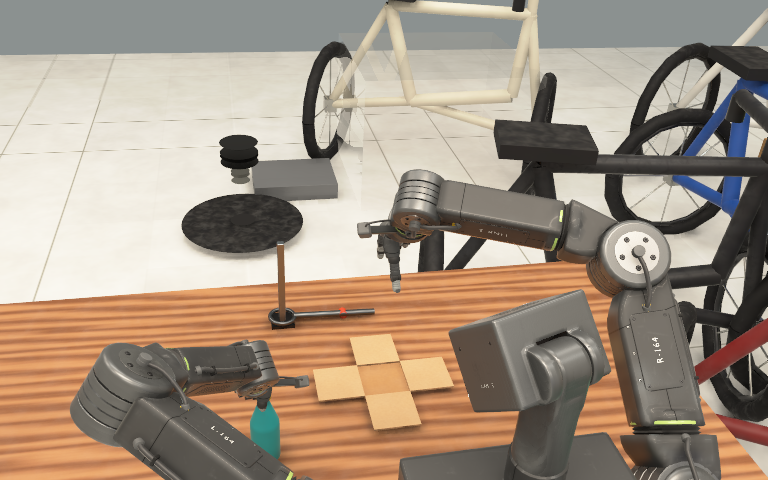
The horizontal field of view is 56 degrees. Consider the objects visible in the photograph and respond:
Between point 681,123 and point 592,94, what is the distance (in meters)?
2.255

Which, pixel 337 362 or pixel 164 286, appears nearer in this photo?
pixel 337 362

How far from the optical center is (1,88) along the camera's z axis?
5199 mm

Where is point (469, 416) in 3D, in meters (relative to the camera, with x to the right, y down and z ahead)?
(0.182, 0.375, 1.549)

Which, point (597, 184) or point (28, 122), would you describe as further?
point (28, 122)

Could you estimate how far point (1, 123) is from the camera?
183.90 inches

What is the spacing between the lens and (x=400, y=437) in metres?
1.488

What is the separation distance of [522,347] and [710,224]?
145.01 inches

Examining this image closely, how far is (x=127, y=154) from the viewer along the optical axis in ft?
14.342

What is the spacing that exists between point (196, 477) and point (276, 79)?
5128 mm

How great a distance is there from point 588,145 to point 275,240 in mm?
1727

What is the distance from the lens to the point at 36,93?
16.897 ft

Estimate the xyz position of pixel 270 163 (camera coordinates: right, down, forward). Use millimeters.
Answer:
(-647, -436, 4157)

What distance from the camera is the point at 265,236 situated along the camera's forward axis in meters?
3.544

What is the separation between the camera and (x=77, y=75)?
5.510 metres

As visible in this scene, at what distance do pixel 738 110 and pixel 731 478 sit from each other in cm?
147.4

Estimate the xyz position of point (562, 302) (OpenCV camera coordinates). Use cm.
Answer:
(17.9, 6.3, 73.0)

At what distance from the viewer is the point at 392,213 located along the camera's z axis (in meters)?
1.041

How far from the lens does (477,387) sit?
74.1 centimetres

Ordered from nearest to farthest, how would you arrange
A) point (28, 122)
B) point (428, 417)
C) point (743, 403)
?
point (428, 417), point (743, 403), point (28, 122)

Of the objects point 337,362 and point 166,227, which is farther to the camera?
point 166,227

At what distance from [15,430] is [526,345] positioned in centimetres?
118.3

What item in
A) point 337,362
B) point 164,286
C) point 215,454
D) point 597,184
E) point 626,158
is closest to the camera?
point 215,454
